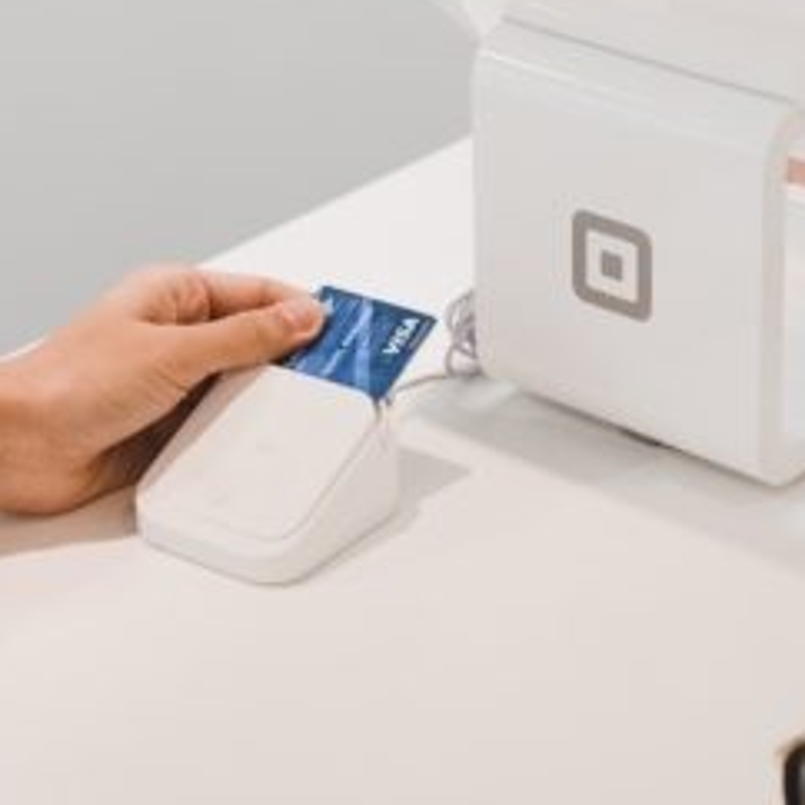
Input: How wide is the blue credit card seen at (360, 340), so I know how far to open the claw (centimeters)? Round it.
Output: 4
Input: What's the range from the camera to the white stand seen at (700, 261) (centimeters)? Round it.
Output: 175
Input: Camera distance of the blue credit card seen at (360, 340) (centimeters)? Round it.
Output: 180
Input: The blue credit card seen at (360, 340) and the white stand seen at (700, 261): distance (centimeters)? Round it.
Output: 15
